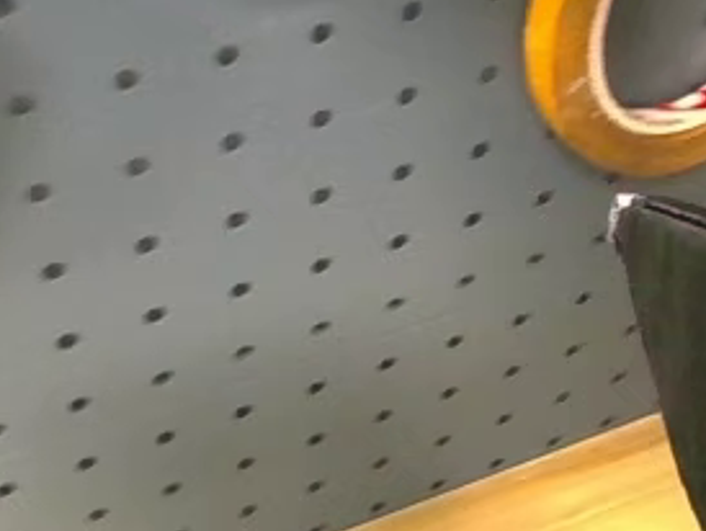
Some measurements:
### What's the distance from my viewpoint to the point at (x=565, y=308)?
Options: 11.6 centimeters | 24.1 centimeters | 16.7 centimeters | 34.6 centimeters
34.6 centimeters

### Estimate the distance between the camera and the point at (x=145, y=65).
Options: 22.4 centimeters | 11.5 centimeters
22.4 centimeters

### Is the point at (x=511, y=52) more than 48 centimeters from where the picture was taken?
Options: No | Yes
No

